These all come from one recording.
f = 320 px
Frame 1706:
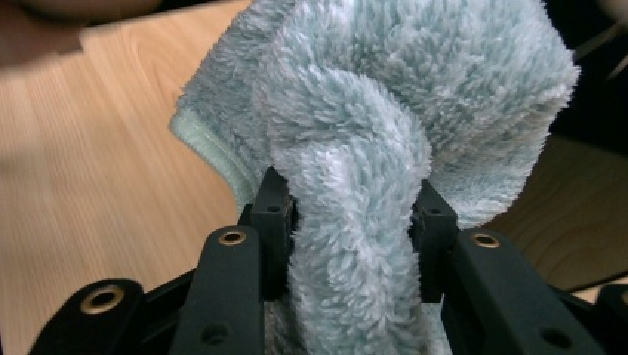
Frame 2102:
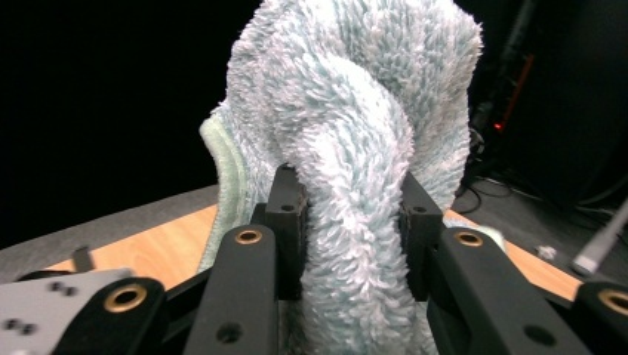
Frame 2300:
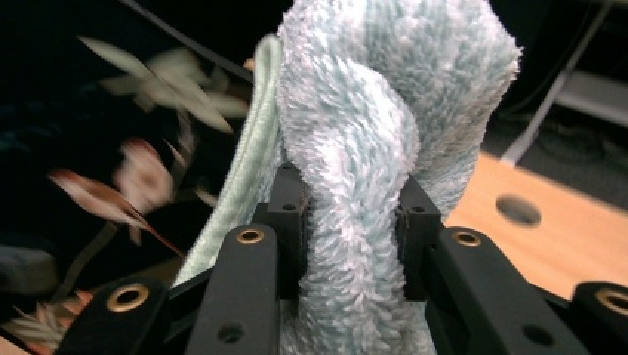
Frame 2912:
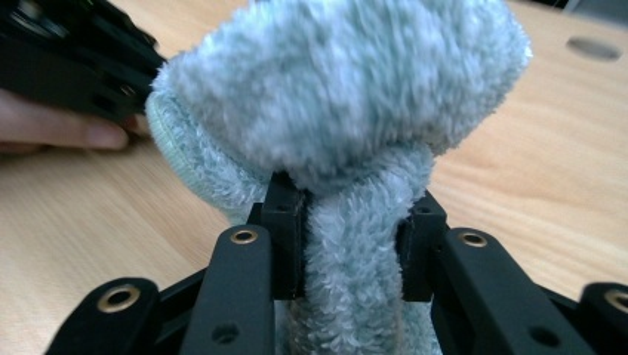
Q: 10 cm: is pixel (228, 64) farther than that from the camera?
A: No.
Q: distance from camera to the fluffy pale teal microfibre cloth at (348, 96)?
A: 7.6 cm.
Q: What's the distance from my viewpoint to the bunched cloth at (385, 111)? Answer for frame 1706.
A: 8.0 cm.
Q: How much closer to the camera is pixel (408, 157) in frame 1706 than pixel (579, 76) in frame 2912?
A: 21.8 cm.
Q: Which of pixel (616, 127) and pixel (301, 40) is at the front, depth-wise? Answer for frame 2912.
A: Pixel (301, 40).
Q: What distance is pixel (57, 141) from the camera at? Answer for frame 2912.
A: 17.4 cm.
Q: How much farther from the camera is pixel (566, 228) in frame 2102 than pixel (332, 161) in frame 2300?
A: 143.9 cm.
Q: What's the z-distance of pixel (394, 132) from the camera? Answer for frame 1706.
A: 7.9 cm.
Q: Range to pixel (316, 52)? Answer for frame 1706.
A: 7.6 cm.
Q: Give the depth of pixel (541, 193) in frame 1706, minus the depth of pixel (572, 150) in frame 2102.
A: -115.2 cm.
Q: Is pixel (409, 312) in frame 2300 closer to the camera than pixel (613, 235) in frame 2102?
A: Yes.
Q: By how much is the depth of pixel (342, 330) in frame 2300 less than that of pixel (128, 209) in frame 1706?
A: 12.8 cm.
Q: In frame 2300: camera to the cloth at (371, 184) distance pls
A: 8.1 cm.
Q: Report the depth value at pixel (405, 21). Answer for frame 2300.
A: 8.2 cm.
